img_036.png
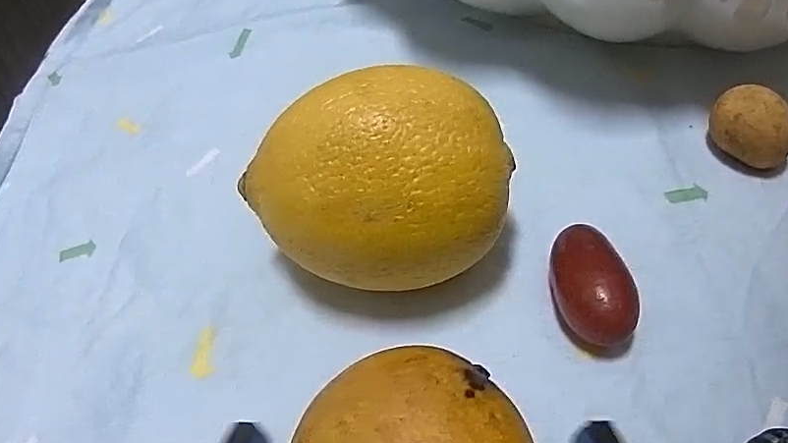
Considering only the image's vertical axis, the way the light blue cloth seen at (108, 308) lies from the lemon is down.
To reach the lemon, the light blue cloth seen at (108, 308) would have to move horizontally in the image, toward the right.
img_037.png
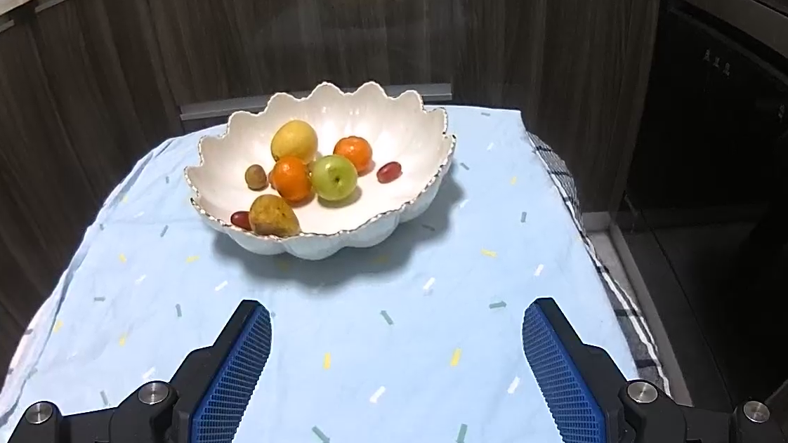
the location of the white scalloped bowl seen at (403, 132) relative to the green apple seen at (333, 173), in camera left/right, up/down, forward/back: 71 mm right, 51 mm up and 80 mm forward
